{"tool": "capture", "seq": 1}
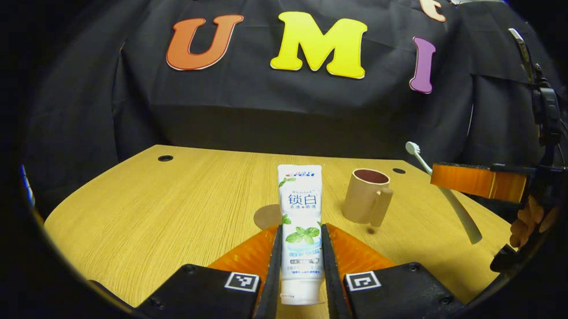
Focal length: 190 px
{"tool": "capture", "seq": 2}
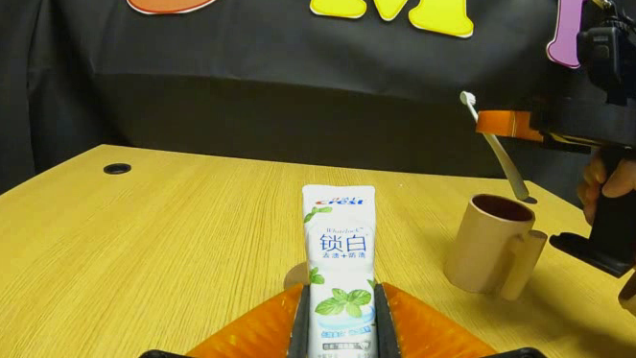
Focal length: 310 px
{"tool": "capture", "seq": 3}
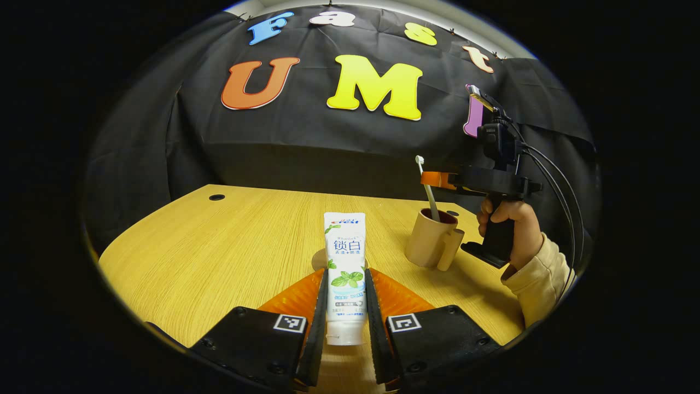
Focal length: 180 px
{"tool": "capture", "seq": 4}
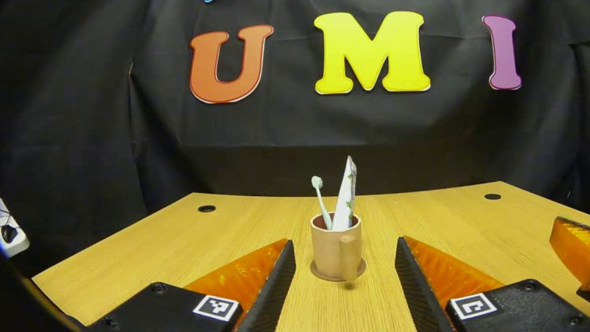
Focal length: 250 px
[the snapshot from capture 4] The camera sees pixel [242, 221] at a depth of 22 in.
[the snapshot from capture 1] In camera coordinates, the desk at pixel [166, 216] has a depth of 10 in.
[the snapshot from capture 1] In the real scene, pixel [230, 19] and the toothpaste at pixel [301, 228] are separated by 29 in, point to point.
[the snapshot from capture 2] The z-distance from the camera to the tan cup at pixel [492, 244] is 9 in.
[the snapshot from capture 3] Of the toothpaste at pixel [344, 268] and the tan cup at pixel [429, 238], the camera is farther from the tan cup.
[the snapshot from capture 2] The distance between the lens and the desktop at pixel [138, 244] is 11 in.
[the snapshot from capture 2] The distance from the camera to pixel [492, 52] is 20 in.
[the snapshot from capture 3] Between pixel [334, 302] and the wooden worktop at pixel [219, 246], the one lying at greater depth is the wooden worktop at pixel [219, 246].
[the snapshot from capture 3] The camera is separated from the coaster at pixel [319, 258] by 10 in.
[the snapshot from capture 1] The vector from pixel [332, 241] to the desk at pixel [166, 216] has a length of 11 in.
